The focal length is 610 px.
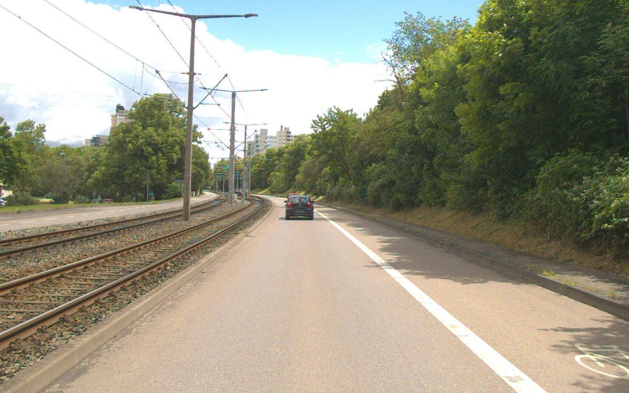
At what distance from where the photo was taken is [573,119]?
15.2 m

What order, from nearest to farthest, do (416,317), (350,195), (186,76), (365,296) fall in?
(416,317), (365,296), (186,76), (350,195)

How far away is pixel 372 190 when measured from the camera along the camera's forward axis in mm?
46462

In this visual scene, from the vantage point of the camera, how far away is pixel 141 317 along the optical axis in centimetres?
750

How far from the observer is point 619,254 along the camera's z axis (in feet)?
39.5

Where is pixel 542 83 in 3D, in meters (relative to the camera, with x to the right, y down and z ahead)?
(5.62, -2.66, 14.94)

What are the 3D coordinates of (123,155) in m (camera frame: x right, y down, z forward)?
(-23.81, -4.88, 76.52)

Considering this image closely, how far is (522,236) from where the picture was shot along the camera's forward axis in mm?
17671

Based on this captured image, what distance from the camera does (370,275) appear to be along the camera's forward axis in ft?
38.9

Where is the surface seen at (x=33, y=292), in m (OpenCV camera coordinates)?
(-4.47, 1.46, 9.82)

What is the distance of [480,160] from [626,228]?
31.8 ft

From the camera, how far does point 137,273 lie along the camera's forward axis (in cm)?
1270

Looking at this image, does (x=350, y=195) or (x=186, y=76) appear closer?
(x=186, y=76)

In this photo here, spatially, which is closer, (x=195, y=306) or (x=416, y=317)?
(x=416, y=317)

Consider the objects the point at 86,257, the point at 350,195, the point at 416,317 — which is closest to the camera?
the point at 416,317

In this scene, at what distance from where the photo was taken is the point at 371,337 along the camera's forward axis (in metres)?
6.78

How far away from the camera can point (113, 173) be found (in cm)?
7594

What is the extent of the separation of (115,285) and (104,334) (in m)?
4.19

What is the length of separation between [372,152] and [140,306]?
130 feet

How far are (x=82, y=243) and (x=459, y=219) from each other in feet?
47.2

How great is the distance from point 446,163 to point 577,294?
2019 centimetres

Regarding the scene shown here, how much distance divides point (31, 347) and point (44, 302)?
2964 millimetres

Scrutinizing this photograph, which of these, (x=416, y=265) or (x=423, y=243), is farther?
(x=423, y=243)
